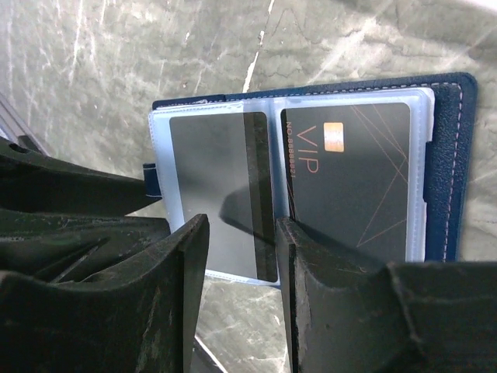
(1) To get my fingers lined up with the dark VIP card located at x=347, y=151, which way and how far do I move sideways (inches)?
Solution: 1.5 in right
